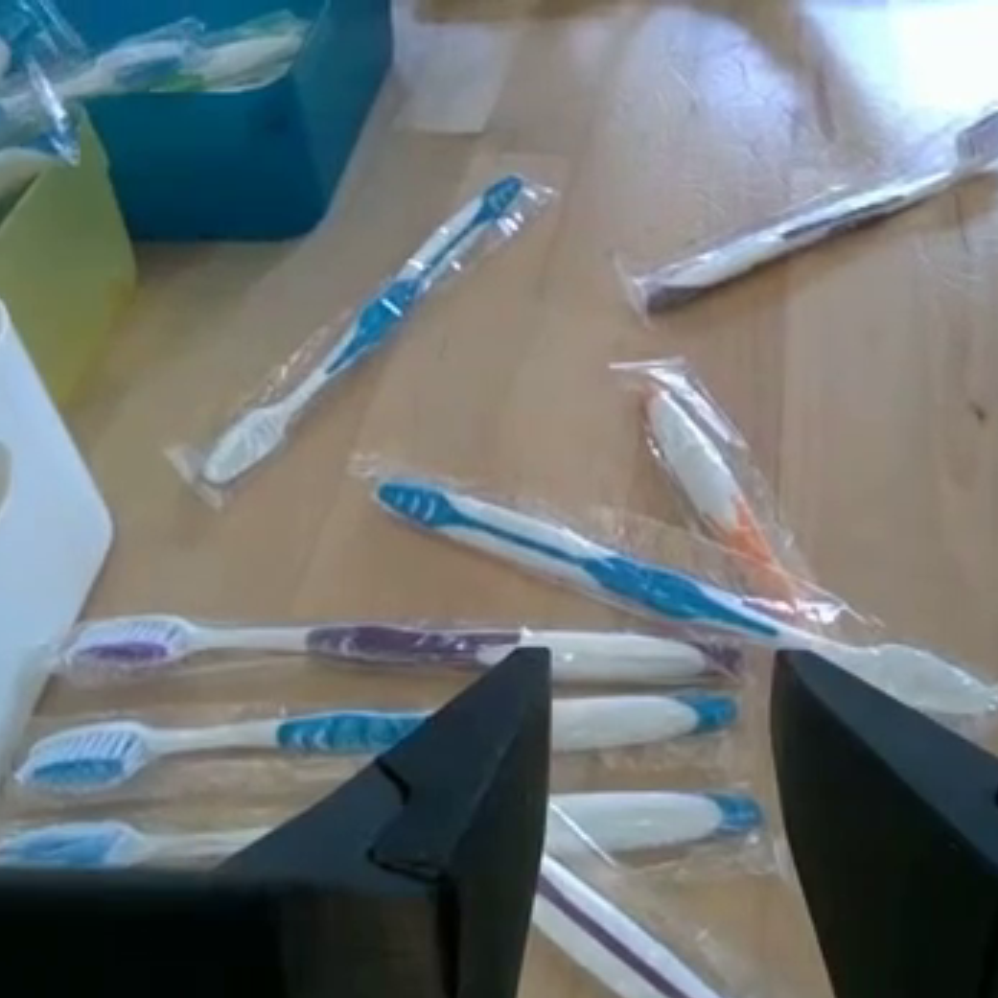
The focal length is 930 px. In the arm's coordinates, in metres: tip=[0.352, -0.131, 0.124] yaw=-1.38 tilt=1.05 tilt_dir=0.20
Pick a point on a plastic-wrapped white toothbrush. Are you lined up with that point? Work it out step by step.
Plastic-wrapped white toothbrush: pixel (133, 645)
Going straight down, the gripper lands at: (630, 965)
Offset right in the image ≈ -0.135 m
Offset up in the image ≈ 0.086 m
Image right, in the arm's axes = (cos(yaw), sin(yaw)) = (cos(-1.38), sin(-1.38)) = (0.190, -0.982)
Image up, in the arm's axes = (-sin(yaw), cos(yaw)) = (0.982, 0.190)
Move = offset right · image right + offset up · image up = -0.135 · (0.190, -0.982) + 0.086 · (0.982, 0.190) = (0.059, 0.149) m
New position = tip + move = (0.352, -0.131) + (0.059, 0.149) = (0.411, 0.018) m
Length of the move = √(0.059² + 0.149²) = 0.160 m
Lined up (within 0.02 m)? 0.160 ≥ 0.02, so no
